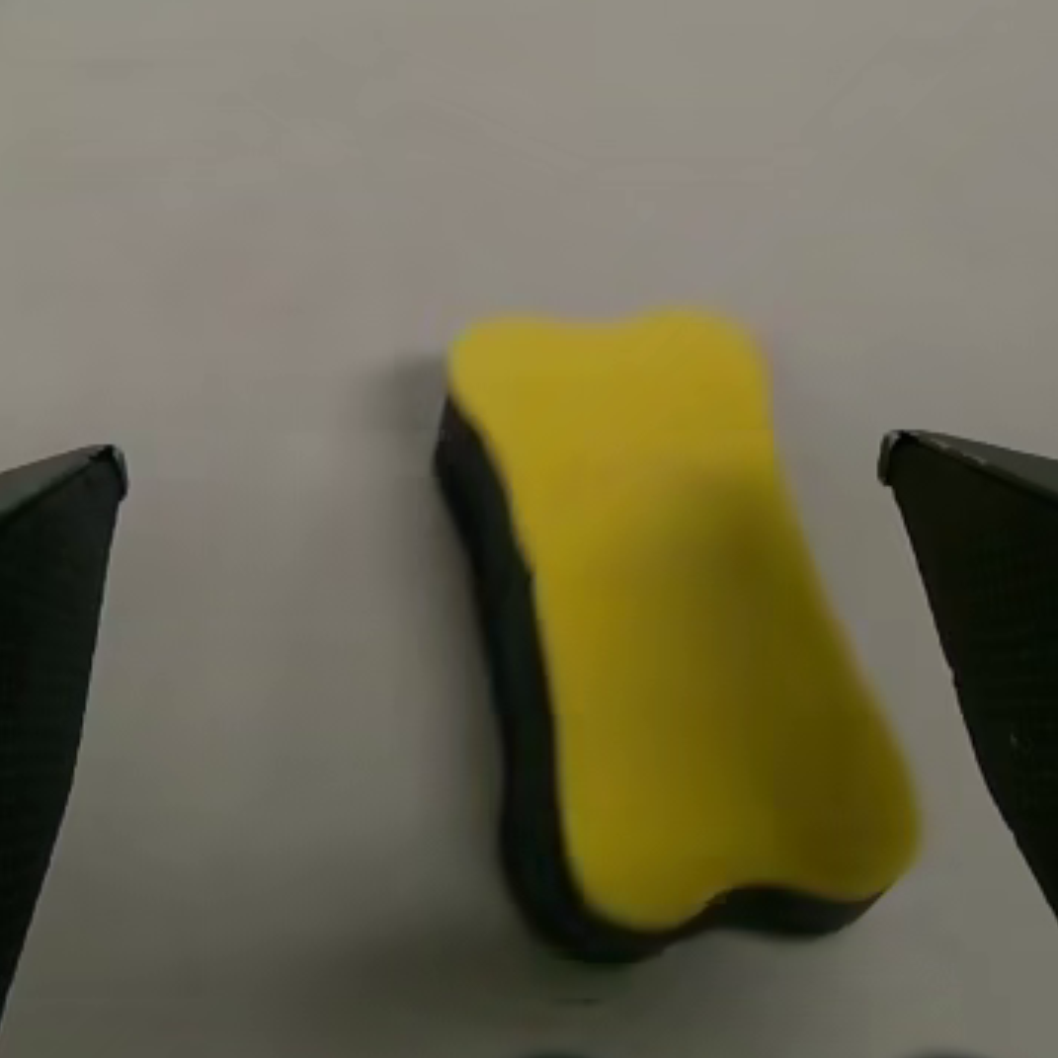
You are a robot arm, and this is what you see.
I'm curious how wide the yellow eraser is. [mm] about 35 millimetres
What's the range from the camera to the yellow eraser? [mm] about 114 millimetres
Can you estimate how long the yellow eraser is? [mm] about 66 millimetres
